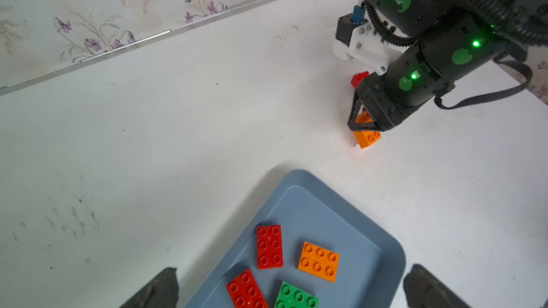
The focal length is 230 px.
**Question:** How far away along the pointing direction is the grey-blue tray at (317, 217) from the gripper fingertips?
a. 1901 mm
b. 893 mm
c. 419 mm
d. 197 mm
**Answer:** d. 197 mm

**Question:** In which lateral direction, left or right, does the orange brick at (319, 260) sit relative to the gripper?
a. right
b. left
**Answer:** a. right

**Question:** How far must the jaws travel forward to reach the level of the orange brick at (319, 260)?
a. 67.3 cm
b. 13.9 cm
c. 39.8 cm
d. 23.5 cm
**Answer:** b. 13.9 cm

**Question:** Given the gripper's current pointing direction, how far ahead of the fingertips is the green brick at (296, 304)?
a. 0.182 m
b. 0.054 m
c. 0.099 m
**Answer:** c. 0.099 m

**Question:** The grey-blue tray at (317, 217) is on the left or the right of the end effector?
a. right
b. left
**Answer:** a. right

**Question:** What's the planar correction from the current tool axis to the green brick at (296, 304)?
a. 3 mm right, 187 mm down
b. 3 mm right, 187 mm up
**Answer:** a. 3 mm right, 187 mm down

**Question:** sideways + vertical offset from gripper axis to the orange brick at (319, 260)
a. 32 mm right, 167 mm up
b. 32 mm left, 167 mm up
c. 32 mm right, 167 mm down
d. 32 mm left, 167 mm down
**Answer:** c. 32 mm right, 167 mm down

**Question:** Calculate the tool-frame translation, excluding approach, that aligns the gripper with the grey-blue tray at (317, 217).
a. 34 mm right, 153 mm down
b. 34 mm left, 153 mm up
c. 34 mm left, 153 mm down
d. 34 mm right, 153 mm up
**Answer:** a. 34 mm right, 153 mm down

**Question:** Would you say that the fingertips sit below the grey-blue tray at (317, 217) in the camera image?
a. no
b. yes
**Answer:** b. yes

